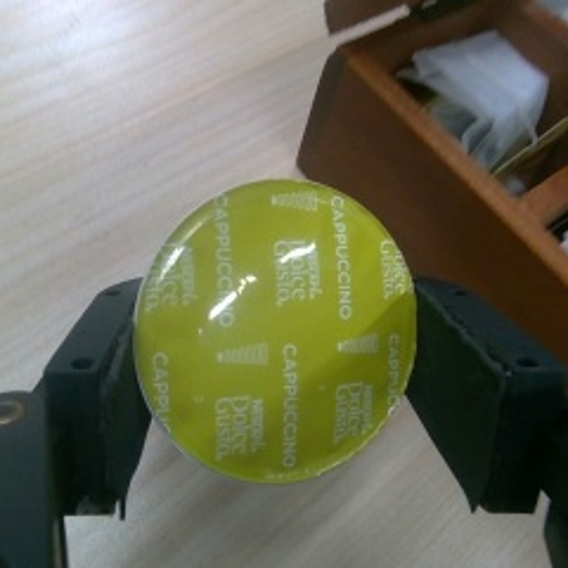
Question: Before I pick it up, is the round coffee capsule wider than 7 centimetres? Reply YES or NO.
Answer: NO

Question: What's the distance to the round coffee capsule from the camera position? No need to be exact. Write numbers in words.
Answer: Eight centimetres

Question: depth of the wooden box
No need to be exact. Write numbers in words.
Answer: Thirteen centimetres

